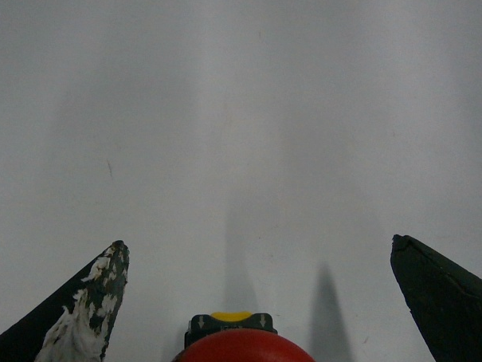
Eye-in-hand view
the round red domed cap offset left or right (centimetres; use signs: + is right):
-0.9
